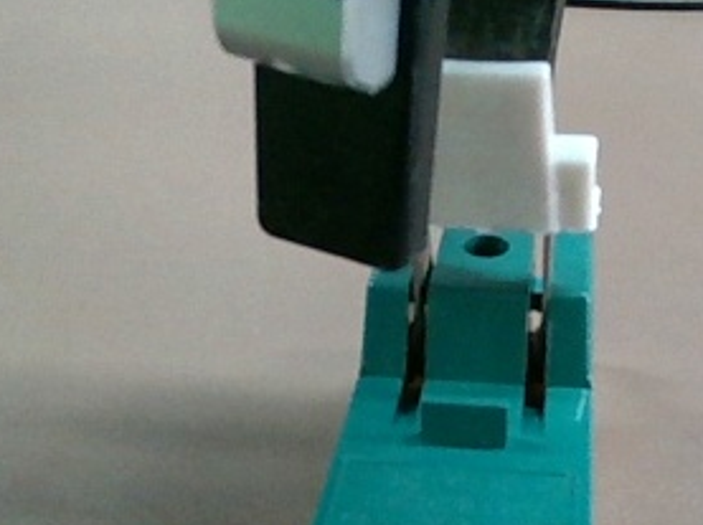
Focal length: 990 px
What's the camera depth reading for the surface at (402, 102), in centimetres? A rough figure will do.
Around 13 cm.

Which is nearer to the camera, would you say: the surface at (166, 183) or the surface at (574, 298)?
The surface at (574, 298).

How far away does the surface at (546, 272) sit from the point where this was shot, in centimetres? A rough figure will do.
Around 18 cm.

